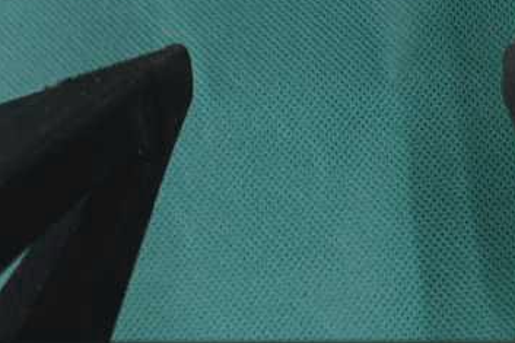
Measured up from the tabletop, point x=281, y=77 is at 0.000 metres.
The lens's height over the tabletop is 0.223 metres.
